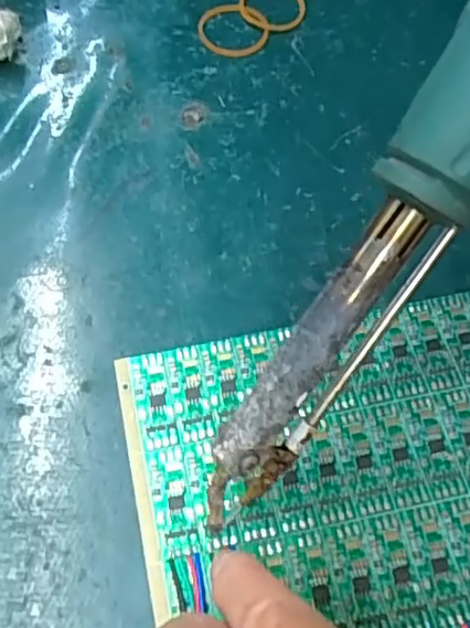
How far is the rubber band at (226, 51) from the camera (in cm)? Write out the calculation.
Edge pixels: (197, 31), (270, 31)
True size ≈ 3.4 cm
Size in the image = 270 − 197 = 73 px
Focal length ≈ 680 px
Distance from the camera = focal length × true size ÷ size in the image = 680 × 3.4 ÷ 73 = 31.7 cm
